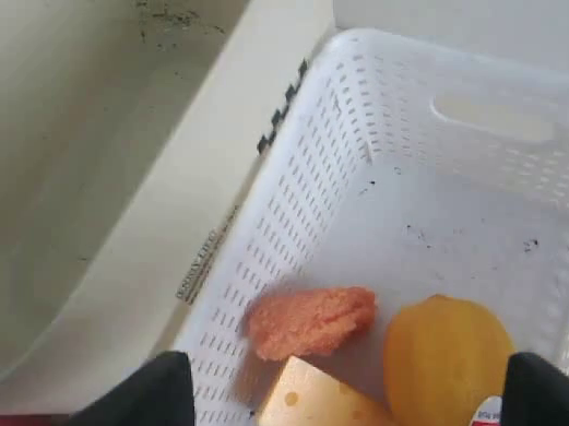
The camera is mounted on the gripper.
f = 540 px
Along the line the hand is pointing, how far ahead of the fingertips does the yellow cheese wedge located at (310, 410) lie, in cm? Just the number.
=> 8.7
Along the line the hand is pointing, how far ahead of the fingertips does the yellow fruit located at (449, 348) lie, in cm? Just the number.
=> 8.1
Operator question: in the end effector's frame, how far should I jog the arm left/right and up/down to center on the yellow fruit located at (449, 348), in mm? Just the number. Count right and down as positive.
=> [42, 41]
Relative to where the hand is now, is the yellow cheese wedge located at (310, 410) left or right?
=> left
